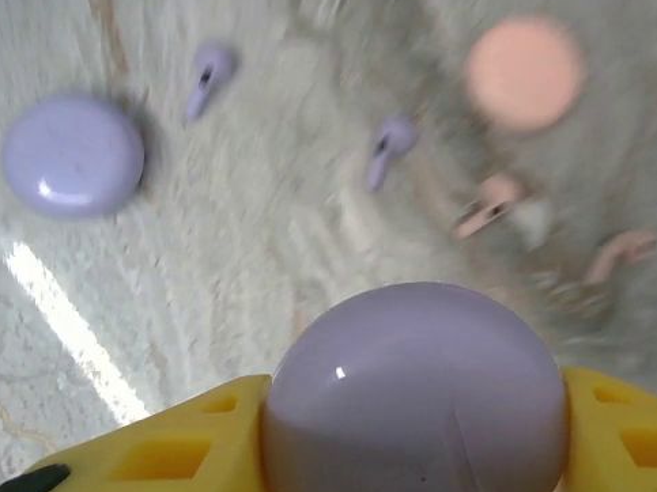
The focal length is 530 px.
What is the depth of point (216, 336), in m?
0.217
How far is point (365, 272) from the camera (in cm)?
22.7
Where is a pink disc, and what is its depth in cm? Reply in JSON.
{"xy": [524, 74], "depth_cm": 22.4}
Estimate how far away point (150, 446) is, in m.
0.069
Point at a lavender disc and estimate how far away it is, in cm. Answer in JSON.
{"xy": [74, 156], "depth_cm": 19.9}
